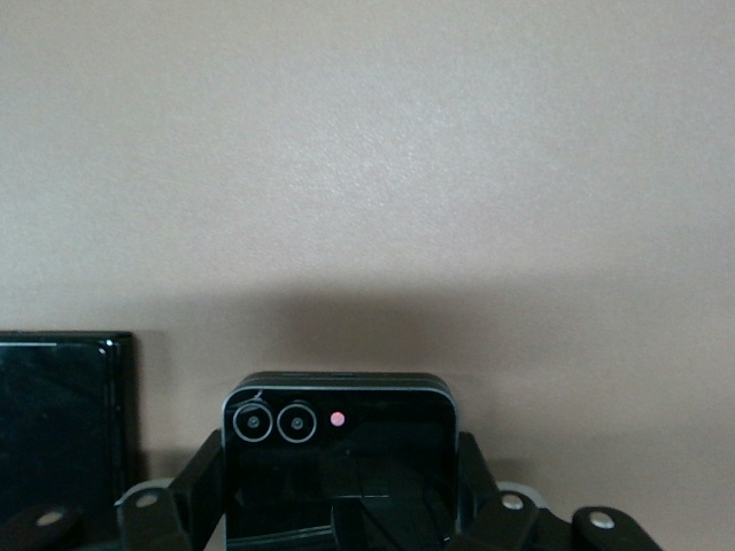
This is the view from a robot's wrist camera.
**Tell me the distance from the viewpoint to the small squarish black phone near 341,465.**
133 mm

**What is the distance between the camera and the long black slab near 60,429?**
141 mm

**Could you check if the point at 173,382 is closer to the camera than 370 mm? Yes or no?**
yes

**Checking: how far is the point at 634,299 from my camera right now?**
142 mm

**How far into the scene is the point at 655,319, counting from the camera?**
143 mm

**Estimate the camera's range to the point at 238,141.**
142 mm

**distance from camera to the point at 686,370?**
144 mm

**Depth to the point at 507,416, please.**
147 mm

